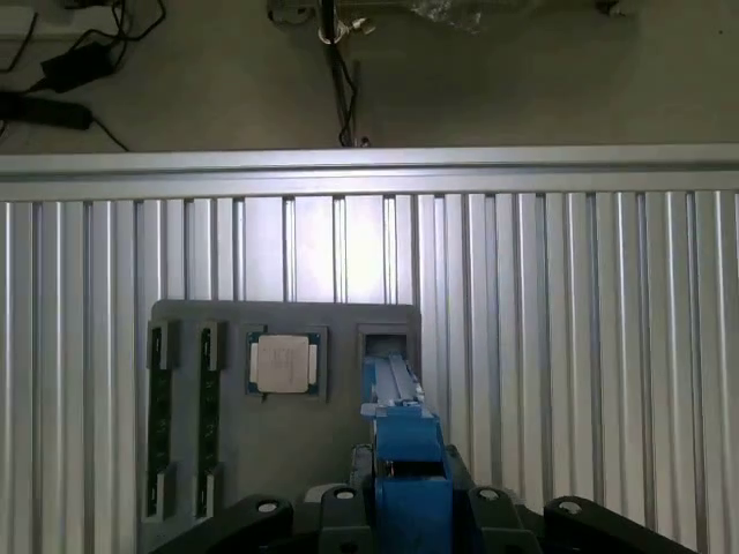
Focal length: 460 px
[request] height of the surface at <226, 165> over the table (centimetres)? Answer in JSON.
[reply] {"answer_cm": 0.0}
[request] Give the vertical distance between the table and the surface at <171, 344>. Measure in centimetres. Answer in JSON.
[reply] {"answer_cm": 2.3}
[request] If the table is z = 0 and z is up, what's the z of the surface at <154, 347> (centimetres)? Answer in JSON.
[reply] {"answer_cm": 3.5}
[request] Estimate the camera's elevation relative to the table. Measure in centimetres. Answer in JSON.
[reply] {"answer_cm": 35.4}
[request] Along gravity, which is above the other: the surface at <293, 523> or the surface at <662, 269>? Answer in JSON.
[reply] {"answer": "surface at <293, 523>"}
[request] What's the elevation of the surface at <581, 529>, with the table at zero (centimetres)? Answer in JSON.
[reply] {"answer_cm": 25.9}
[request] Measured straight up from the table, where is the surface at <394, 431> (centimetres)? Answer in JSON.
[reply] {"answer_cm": 23.2}
